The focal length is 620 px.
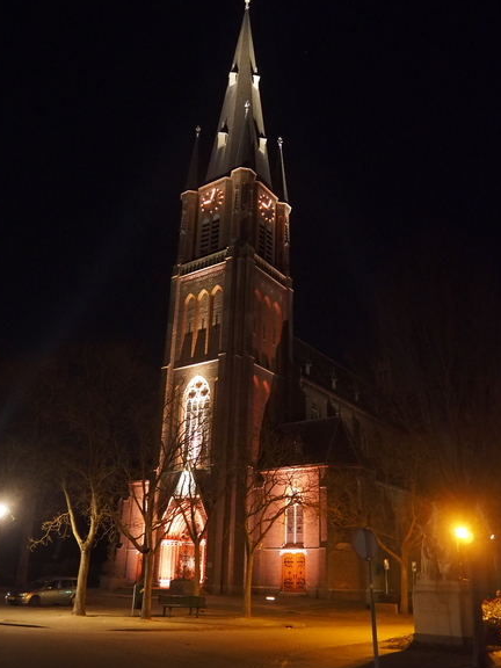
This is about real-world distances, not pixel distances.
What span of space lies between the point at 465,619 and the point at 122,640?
9.27 metres

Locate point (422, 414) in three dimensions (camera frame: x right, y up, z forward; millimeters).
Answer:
(4269, -1998, 15258)

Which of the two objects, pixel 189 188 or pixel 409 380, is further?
pixel 189 188

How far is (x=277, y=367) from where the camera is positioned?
5206 cm

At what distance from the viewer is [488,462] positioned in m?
14.2

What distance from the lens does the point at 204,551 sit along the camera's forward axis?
44.0 meters

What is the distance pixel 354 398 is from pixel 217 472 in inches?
928

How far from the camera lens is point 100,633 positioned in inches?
742

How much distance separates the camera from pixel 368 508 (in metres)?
39.0

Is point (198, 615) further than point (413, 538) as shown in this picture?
No

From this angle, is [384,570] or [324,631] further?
[384,570]

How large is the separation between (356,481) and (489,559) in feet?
51.6

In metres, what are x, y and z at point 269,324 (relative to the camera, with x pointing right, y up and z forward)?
(1.64, 0.84, 52.95)

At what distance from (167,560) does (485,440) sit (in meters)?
37.3

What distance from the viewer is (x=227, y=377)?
4694 centimetres

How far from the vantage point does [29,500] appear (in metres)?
46.0

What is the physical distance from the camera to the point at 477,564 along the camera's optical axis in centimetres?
1383

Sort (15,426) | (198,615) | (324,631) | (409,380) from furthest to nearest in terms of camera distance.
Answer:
(15,426) > (198,615) > (324,631) > (409,380)

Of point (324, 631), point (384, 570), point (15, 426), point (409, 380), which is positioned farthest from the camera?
point (384, 570)

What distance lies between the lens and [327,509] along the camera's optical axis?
36647mm

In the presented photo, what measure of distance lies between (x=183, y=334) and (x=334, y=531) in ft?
68.1

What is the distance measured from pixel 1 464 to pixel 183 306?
22.7 m

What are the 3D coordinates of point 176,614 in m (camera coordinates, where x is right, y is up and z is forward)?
(-3.29, -12.52, 27.43)
